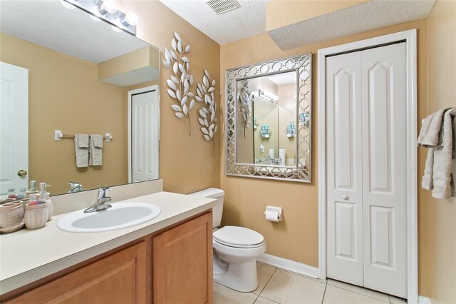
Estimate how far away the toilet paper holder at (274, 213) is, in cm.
214.8
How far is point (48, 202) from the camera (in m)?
1.06
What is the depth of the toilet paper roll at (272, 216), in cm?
211.5
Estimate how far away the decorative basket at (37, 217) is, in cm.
95.8
